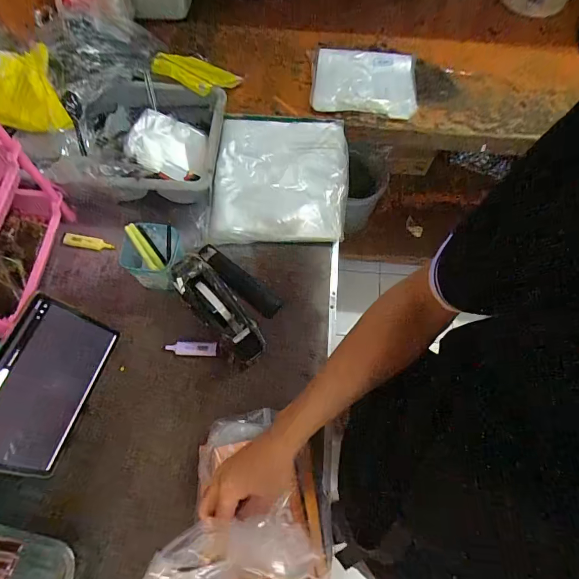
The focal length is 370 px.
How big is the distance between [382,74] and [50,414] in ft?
3.297

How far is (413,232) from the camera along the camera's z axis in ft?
5.008

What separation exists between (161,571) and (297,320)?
438mm

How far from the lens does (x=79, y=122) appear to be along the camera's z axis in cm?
80.8

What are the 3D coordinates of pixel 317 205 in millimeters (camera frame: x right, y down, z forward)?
(58, -173, 769)

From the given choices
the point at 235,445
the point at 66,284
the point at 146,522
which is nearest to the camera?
the point at 235,445

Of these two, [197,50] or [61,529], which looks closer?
[61,529]

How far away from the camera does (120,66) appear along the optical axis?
82.9 centimetres

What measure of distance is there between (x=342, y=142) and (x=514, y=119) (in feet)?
1.384

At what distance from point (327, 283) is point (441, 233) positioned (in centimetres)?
109.9

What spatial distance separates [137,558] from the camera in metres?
0.556

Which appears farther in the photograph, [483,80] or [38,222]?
[483,80]

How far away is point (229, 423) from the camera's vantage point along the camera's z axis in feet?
1.947

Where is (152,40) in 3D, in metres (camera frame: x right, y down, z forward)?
(-0.327, -0.597, 0.896)

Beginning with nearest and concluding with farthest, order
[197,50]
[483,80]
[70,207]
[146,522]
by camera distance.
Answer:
[146,522]
[70,207]
[483,80]
[197,50]

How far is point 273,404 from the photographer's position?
657mm

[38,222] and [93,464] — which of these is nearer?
[93,464]

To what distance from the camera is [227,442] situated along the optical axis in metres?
0.539

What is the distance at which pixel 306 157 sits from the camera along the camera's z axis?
834mm

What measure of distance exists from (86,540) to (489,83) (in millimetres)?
1231

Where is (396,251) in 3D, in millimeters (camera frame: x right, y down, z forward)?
(448, -157, 1553)

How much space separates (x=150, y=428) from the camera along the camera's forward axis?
0.643 m

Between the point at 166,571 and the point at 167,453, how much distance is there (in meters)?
0.293
